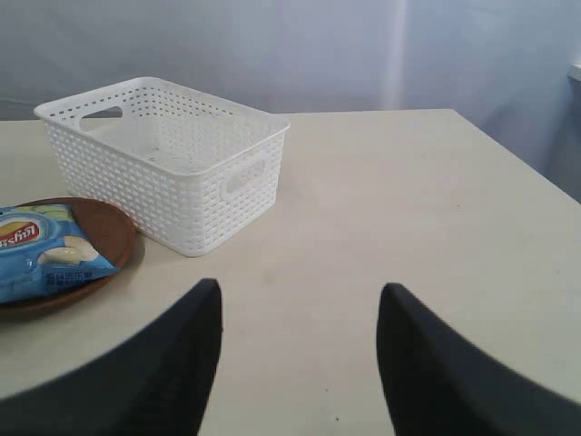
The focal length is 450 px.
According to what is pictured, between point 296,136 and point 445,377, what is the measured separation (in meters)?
0.581

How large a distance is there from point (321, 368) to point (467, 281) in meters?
0.171

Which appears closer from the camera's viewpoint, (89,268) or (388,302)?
(388,302)

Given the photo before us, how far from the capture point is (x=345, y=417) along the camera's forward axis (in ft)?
0.920

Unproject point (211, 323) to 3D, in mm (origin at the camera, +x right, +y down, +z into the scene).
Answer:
(-18, 29, 105)

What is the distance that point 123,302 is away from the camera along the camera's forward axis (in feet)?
1.179

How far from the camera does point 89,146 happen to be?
406 millimetres

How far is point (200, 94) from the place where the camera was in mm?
509

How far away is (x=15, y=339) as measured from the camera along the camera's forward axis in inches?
12.46

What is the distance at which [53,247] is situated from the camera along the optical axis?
0.339m

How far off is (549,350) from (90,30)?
0.838 metres

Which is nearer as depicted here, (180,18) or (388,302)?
(388,302)

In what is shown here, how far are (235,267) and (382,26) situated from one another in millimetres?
652

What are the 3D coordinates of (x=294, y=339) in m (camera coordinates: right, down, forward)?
(0.004, 0.104, 0.336)

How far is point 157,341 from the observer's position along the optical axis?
3.24 inches

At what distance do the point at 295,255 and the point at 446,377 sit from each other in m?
0.349

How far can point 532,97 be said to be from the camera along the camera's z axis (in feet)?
3.306

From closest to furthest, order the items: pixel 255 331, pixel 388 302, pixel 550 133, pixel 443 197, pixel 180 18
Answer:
pixel 388 302
pixel 255 331
pixel 443 197
pixel 180 18
pixel 550 133

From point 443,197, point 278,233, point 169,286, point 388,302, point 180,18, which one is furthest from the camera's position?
point 180,18

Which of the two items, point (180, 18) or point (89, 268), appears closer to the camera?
point (89, 268)

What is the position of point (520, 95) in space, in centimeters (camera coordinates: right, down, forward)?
(51.2, -23.0, 100.0)

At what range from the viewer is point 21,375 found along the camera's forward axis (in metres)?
0.293

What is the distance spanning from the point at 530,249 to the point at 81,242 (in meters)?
0.415
